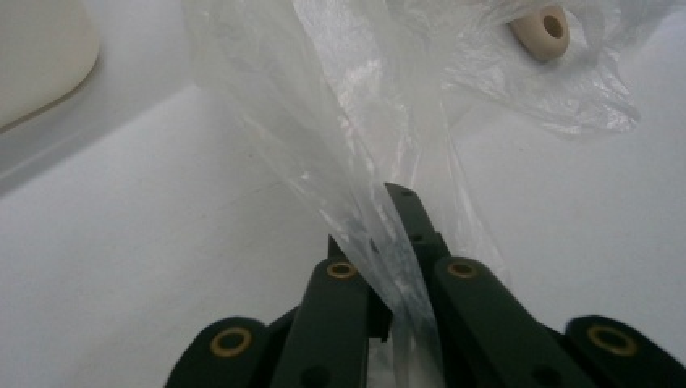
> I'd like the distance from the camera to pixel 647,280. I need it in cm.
10.8 centimeters or so.
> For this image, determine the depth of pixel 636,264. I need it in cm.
Looks like 11.0 centimeters.
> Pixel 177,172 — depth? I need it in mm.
Roughly 125 millimeters.
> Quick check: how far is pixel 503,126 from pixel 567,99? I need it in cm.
Somewhere around 3.3 centimeters.
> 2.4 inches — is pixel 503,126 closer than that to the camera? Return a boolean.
False
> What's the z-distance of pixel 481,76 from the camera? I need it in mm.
About 145 millimeters.
